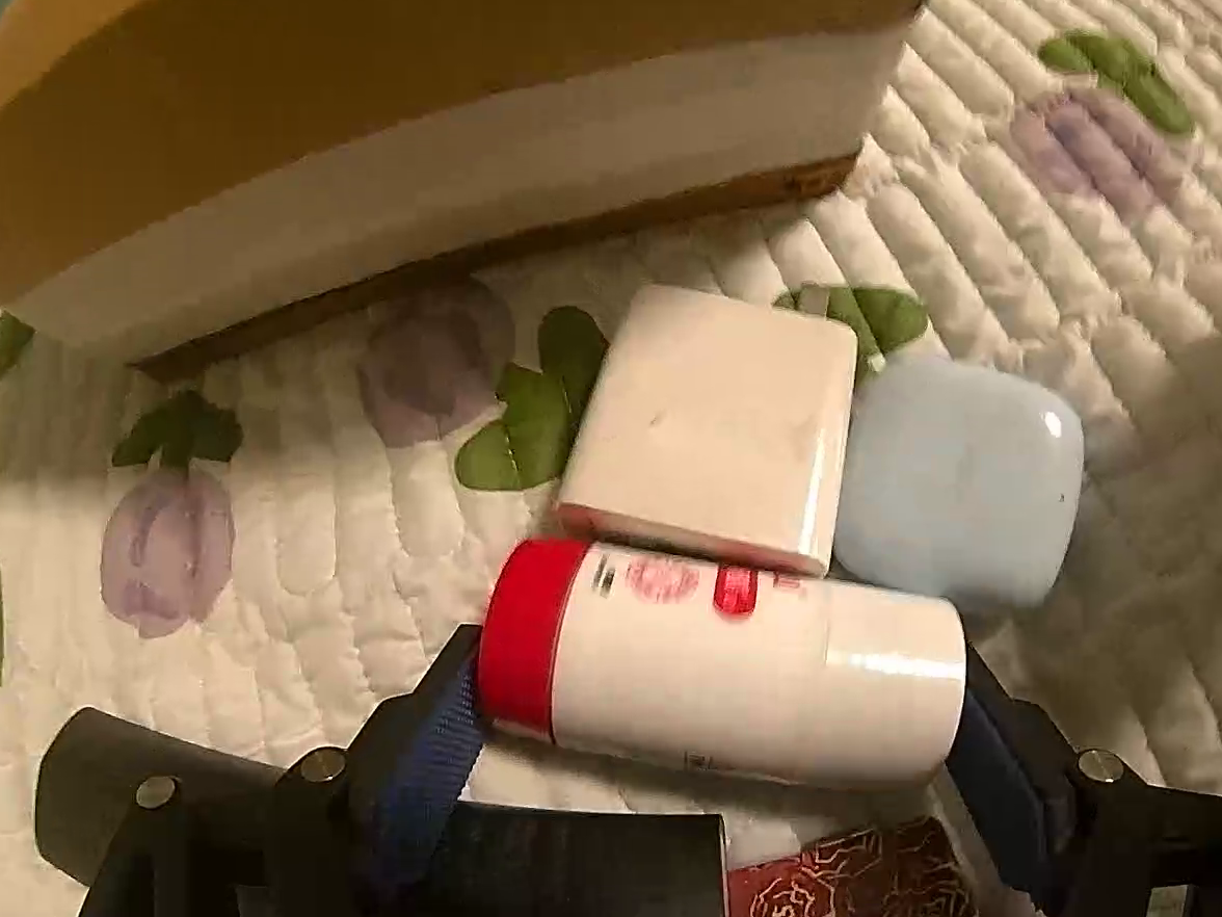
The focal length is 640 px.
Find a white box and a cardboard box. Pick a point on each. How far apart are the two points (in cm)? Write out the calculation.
White box: at (711, 443), depth ≈ 11.1 cm
Cardboard box: at (394, 11), depth ≈ 6.3 cm
Difference in the image plane ≈ 7.3 cm
Depth difference = 11.1 - 6.3 = 4.8 cm
Distance = sqrt(difference in the image plane^2 + depth difference^2) = sqrt(7.3^2 + 4.8^2) = 8.7 cm
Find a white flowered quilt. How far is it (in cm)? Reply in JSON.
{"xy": [1156, 68], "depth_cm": 12.5}
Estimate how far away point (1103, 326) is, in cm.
12.4
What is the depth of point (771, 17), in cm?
8.5
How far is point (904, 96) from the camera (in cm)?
15.7
